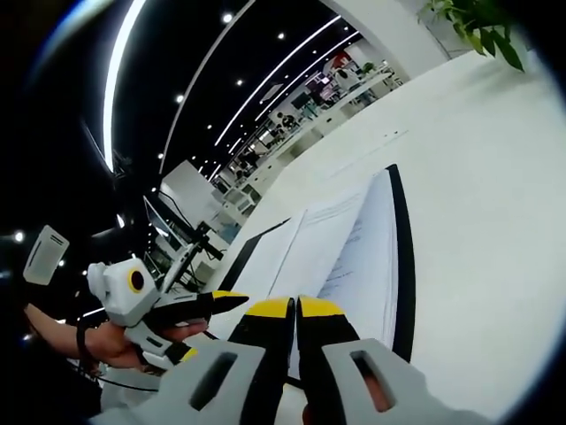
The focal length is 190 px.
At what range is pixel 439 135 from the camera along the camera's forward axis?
217mm

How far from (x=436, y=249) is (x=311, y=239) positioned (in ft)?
0.626

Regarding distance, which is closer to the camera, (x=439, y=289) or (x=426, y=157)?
(x=439, y=289)

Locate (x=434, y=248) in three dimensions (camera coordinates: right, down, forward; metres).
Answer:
(0.132, 0.028, 0.131)

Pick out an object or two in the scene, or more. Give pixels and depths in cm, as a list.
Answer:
- page [362,249]: 19.6 cm

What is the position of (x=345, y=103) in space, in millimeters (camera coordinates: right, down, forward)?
(698, -1431, 1965)

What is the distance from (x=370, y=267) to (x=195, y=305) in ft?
0.698

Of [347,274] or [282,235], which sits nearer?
[347,274]

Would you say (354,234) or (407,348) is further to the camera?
(354,234)

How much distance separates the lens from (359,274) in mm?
172

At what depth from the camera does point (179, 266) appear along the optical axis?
1.754 feet

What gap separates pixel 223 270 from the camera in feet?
1.873

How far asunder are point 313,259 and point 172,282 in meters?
0.524

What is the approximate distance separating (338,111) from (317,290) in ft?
7.435

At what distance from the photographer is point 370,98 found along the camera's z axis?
3483 millimetres

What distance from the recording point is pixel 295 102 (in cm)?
491.3

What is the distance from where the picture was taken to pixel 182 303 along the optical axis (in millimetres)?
194

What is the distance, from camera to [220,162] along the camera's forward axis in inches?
211.96
